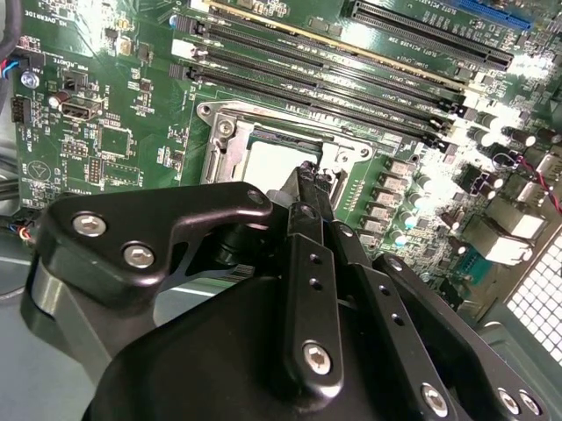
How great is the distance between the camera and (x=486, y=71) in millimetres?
187

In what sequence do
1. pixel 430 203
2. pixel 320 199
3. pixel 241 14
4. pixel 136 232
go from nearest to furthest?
pixel 136 232, pixel 320 199, pixel 241 14, pixel 430 203

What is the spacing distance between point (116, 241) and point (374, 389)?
0.201ft

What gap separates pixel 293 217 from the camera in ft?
0.380

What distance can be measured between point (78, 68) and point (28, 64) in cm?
2.3

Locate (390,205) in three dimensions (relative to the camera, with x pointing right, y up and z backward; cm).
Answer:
(7.1, 0.2, -22.3)

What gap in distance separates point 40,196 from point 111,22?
11.0 cm

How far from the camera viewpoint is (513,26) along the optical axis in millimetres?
178

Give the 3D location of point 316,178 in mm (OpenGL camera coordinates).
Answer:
(17, 14, -158)

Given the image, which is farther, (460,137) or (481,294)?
(481,294)

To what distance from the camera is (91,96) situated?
179 mm

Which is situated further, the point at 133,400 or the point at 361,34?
the point at 361,34

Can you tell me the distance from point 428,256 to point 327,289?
18.7cm

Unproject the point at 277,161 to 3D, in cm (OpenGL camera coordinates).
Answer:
(-0.2, 2.6, -19.6)

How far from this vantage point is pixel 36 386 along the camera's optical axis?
15.7cm

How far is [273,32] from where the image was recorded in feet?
0.557

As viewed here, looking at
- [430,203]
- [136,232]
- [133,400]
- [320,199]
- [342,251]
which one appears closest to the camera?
[133,400]

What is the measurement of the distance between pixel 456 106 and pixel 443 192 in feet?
0.201

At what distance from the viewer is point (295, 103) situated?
18.7 centimetres

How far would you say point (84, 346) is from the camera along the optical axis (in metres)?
0.067

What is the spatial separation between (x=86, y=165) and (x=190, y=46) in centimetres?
9.3

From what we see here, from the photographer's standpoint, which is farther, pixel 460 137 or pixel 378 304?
pixel 460 137

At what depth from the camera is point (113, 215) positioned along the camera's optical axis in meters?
0.078
